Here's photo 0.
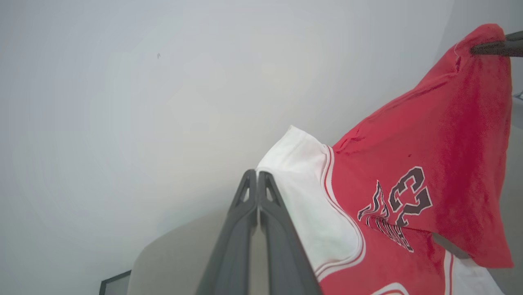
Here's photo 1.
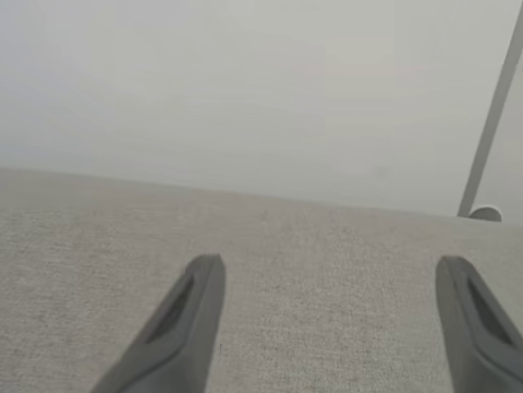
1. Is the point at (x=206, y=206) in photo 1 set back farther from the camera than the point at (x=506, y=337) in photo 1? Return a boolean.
true
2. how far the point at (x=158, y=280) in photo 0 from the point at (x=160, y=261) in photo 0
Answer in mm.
About 37 mm apart.
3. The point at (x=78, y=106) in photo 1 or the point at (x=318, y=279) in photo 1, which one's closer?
The point at (x=318, y=279) in photo 1 is in front.
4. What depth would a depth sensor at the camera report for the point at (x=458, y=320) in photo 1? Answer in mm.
Roughly 87 mm.
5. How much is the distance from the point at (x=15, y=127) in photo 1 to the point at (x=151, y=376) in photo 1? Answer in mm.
Around 549 mm, point to point.
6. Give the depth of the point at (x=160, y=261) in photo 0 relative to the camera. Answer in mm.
Around 421 mm.
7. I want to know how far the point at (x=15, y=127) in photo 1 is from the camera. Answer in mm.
I'd say 573 mm.
